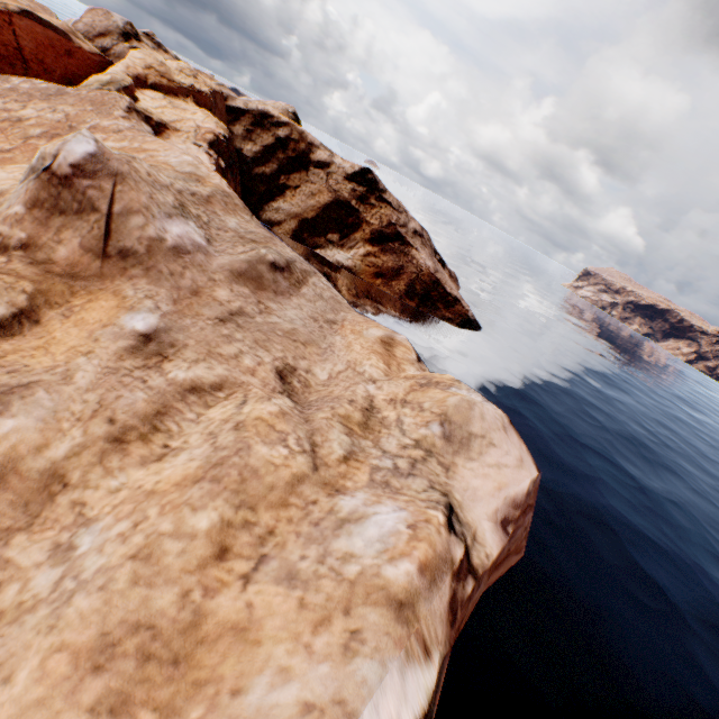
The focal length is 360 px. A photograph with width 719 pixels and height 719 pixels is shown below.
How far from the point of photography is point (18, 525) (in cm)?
521

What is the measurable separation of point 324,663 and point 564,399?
39592 millimetres

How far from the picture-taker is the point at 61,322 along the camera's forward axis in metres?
7.67

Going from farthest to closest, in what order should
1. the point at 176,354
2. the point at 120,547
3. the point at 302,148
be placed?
the point at 302,148 → the point at 176,354 → the point at 120,547

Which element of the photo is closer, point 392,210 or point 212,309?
point 212,309

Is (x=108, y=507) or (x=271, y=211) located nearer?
(x=108, y=507)

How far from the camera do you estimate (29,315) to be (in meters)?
7.57

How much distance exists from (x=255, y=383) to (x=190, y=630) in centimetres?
470

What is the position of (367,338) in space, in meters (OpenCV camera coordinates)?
(0.26, -0.63, 10.92)

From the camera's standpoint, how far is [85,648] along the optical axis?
4.00m

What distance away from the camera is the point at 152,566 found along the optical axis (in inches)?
187

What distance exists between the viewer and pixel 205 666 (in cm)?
407

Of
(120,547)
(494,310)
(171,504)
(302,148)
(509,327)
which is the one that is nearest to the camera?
(120,547)

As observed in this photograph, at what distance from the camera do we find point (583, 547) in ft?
63.1

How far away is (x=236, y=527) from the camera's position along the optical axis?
17.5 ft

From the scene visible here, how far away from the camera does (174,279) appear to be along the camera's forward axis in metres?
8.98

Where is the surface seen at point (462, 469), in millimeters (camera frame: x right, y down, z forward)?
(2122, 2261, 7422)

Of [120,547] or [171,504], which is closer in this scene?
[120,547]

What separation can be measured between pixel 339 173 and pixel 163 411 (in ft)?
125

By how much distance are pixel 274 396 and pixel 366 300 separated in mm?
27508

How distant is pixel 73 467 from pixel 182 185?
9.06 meters

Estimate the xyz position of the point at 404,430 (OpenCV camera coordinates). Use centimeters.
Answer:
(100, 157, 790)

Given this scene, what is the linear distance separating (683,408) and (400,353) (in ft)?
244
